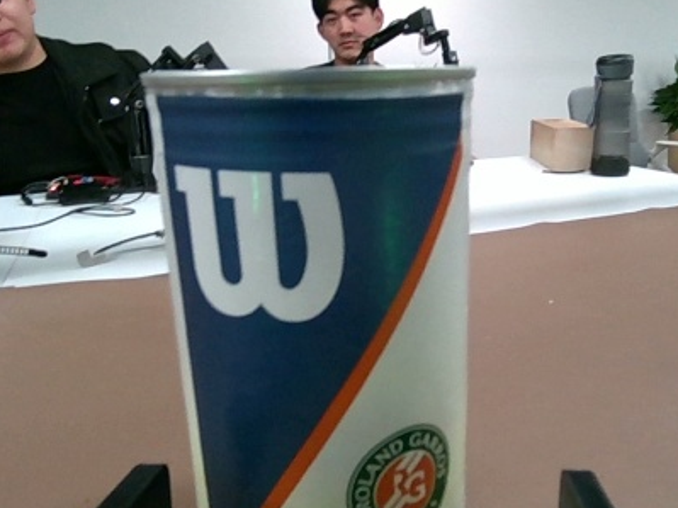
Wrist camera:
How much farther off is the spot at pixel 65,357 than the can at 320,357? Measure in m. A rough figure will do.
0.38 metres.
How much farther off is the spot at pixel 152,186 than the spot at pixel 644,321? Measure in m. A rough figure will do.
0.80 metres.
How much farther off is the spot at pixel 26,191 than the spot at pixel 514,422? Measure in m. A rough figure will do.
0.92 metres.
